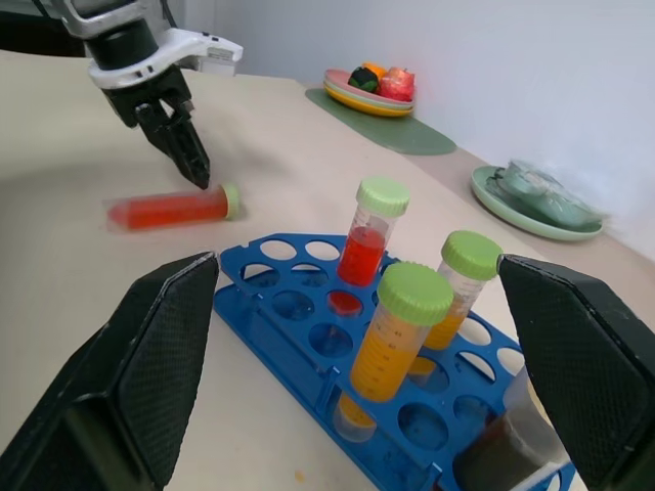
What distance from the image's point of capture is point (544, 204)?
0.532 metres

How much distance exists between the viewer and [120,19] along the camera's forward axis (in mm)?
290

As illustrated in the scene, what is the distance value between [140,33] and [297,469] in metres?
0.323

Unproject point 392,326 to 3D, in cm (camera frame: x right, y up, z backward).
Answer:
(3.3, -3.9, -19.1)

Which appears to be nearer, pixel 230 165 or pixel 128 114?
pixel 128 114

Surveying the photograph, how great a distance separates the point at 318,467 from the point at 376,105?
0.687 meters

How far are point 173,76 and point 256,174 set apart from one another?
0.179m

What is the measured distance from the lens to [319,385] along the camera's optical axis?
9.45 inches

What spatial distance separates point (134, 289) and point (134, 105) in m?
0.311

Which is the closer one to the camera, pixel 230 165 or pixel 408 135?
pixel 230 165

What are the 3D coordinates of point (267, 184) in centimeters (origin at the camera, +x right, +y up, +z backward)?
(-6.4, 7.1, -48.3)

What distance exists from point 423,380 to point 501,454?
0.078m

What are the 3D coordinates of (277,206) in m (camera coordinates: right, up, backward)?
(-0.048, 0.042, -0.448)

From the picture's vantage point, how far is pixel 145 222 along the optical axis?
35.1 centimetres

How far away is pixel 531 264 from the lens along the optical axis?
8.9 cm

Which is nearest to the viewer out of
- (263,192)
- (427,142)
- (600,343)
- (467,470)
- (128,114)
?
(600,343)

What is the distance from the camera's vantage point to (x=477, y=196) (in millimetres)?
613

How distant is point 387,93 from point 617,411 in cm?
84.0

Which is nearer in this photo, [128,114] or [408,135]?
[128,114]

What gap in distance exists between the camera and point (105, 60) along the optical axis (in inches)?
12.06

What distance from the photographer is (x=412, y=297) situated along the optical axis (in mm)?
179

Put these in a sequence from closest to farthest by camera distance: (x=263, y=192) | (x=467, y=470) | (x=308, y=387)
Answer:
(x=467, y=470) → (x=308, y=387) → (x=263, y=192)

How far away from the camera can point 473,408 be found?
0.236 meters
